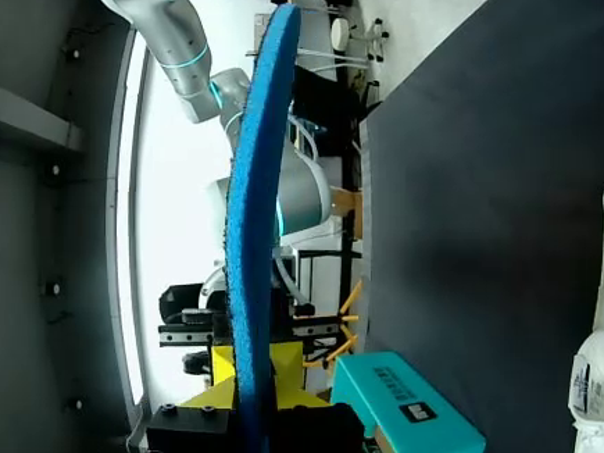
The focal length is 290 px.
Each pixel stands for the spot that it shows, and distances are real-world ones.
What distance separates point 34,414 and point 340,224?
13.053 feet

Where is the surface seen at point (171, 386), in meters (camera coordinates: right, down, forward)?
(-1.594, 1.991, 3.000)

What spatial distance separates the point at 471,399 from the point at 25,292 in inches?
130.26

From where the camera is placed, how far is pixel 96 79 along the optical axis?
98.68 inches

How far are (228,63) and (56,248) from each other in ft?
9.72

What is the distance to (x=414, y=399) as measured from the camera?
443mm

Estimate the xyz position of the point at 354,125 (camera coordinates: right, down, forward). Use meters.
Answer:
(0.503, -0.929, 2.576)

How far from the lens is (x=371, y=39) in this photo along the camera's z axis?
2328 millimetres

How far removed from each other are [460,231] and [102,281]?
3230mm

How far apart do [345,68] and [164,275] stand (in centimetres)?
332.1

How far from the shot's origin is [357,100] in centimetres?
242.6

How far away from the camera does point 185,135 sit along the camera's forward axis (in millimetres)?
3037

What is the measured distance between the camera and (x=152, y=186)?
2.99 m

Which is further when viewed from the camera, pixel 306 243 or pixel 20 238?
pixel 306 243

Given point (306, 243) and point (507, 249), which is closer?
point (507, 249)

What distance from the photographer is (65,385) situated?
2178 mm

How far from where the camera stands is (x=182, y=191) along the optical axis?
303.4 centimetres

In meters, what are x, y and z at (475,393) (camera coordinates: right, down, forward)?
(0.298, 0.253, 0.361)

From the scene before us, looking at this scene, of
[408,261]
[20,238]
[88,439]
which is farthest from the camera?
[88,439]

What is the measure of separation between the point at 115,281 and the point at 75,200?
40.49 inches

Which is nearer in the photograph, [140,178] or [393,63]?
[393,63]

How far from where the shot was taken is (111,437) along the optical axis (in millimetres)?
2472

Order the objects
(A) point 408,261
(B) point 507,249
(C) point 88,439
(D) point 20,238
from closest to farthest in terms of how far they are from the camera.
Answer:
(B) point 507,249
(A) point 408,261
(D) point 20,238
(C) point 88,439
